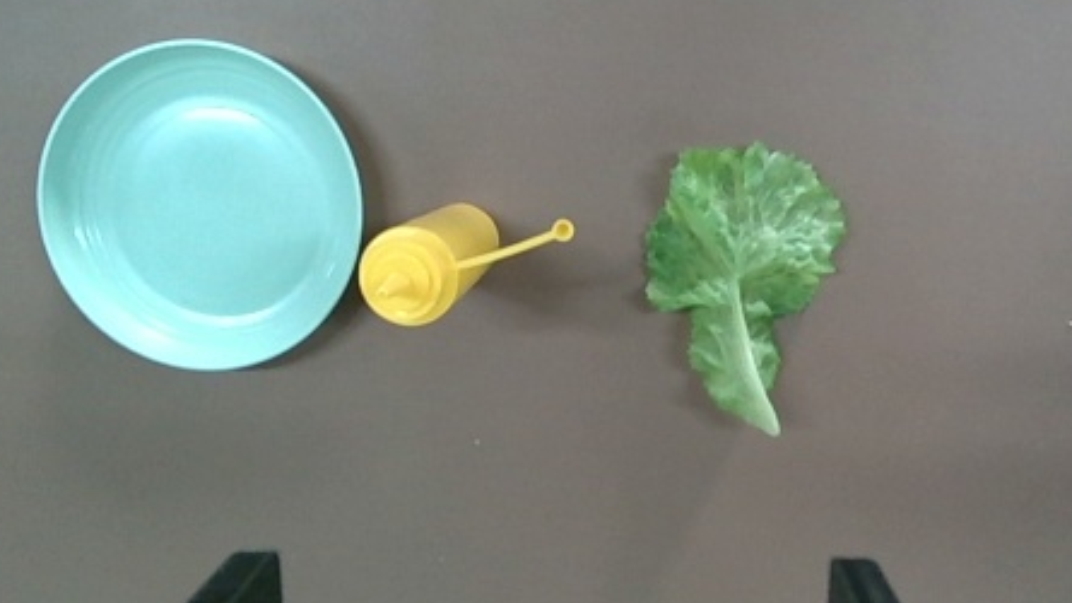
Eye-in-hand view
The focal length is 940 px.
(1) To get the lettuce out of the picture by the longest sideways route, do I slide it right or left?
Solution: left
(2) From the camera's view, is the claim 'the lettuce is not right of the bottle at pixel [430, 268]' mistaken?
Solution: yes
